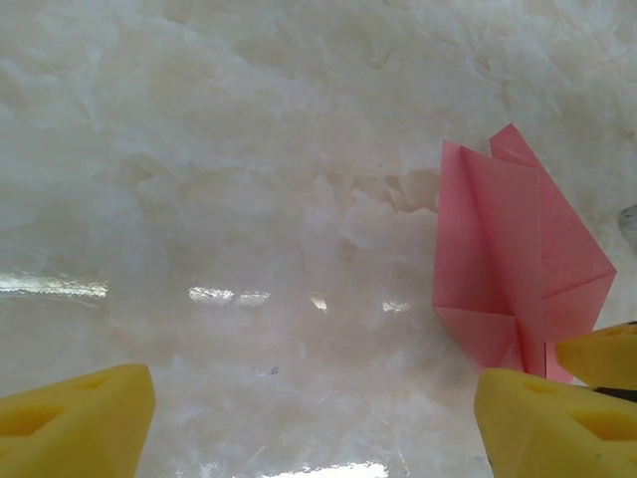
point 104,91 vs the plane located at 508,250 farther: the plane located at 508,250
camera range gap point 303,462 over point 32,316: 34 mm
camera depth of point 433,277: 227 mm
Euclidean distance the plane located at 508,250 to point 32,316: 243 mm
farther from camera (point 37,233 vs point 534,34): point 534,34
d(point 104,91, point 87,63): 14 mm
